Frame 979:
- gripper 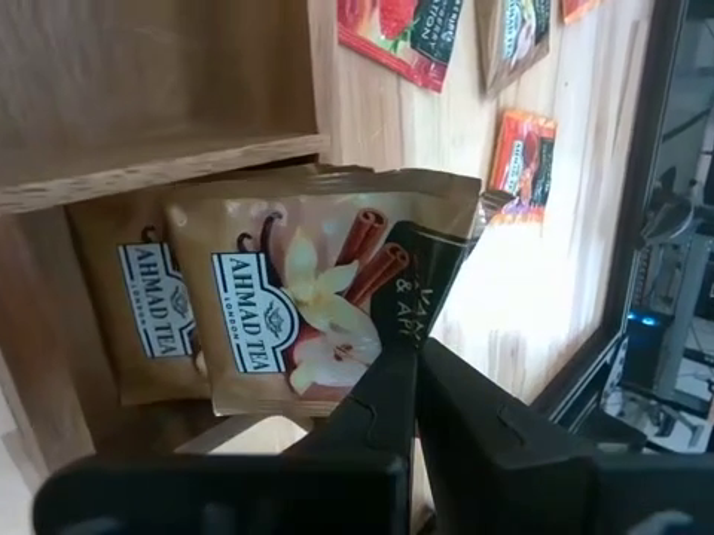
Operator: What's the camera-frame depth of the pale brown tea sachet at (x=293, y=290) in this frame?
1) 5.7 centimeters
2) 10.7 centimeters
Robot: 2) 10.7 centimeters
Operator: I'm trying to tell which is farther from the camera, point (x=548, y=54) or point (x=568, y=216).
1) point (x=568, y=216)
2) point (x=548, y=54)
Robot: 1) point (x=568, y=216)
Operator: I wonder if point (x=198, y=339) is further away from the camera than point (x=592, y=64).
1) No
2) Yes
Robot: 1) No
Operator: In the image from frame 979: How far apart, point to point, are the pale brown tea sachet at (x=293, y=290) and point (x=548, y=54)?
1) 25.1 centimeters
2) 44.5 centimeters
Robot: 1) 25.1 centimeters
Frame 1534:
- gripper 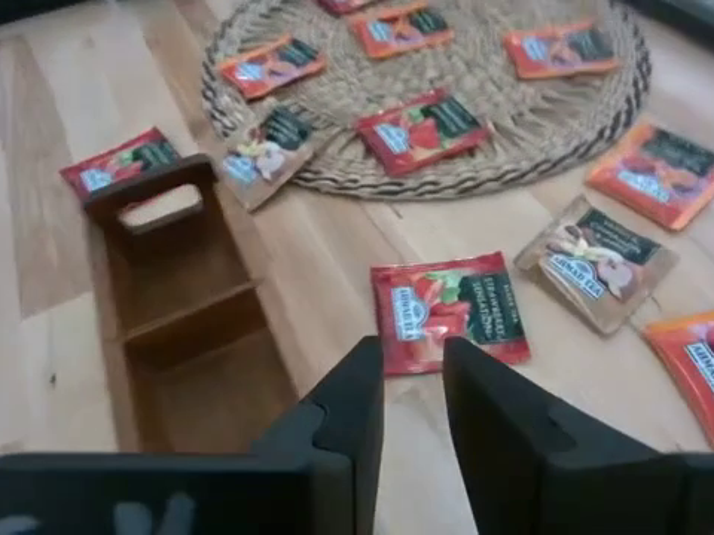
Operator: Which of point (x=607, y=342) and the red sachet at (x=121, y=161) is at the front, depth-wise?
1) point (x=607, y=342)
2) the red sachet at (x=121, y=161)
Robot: 1) point (x=607, y=342)
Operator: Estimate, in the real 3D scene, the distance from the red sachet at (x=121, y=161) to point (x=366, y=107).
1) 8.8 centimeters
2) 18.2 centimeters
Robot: 2) 18.2 centimeters
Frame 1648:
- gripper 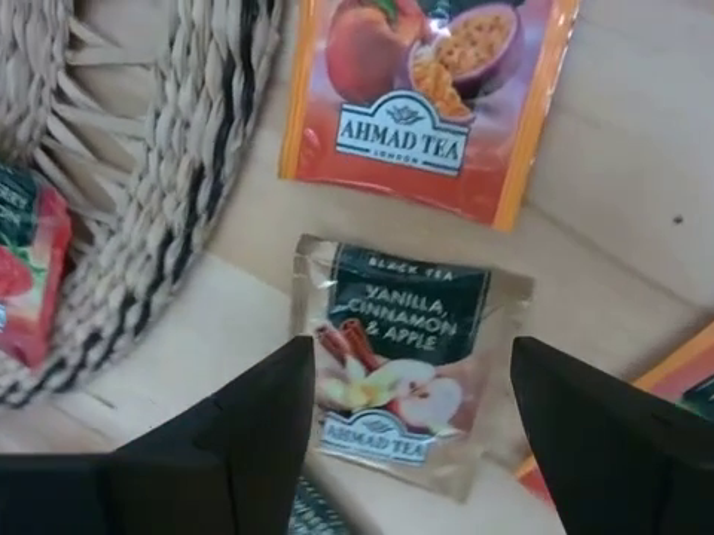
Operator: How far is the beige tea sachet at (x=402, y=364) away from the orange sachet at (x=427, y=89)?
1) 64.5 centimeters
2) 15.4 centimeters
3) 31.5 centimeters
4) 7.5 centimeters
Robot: 4) 7.5 centimeters
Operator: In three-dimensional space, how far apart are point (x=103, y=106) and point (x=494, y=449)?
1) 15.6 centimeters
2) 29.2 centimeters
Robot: 1) 15.6 centimeters
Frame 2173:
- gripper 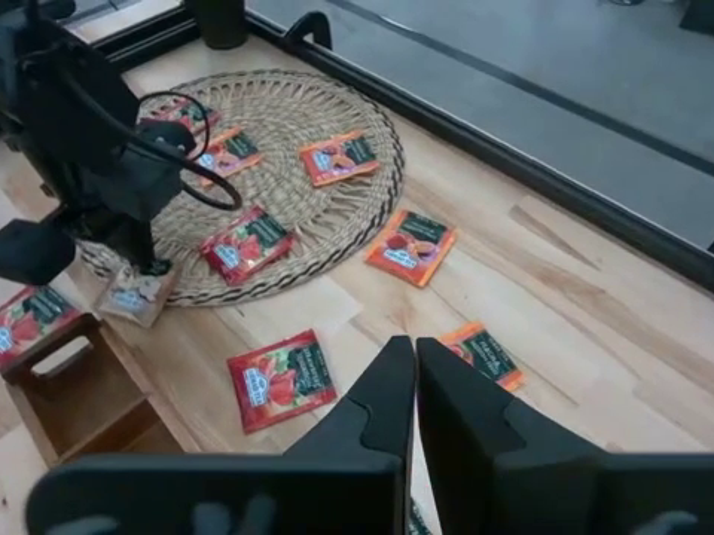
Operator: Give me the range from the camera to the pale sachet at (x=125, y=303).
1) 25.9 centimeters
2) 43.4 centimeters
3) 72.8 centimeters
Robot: 2) 43.4 centimeters
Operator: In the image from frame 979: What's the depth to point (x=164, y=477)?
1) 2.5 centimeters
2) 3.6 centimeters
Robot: 2) 3.6 centimeters
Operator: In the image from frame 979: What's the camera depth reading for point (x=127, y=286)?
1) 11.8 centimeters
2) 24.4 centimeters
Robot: 1) 11.8 centimeters
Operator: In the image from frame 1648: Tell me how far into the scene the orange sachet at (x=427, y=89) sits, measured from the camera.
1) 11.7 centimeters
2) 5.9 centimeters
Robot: 1) 11.7 centimeters
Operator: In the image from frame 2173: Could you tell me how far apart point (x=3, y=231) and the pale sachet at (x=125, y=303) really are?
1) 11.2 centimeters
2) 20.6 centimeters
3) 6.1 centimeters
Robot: 1) 11.2 centimeters
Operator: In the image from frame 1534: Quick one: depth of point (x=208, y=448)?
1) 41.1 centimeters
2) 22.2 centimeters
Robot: 2) 22.2 centimeters
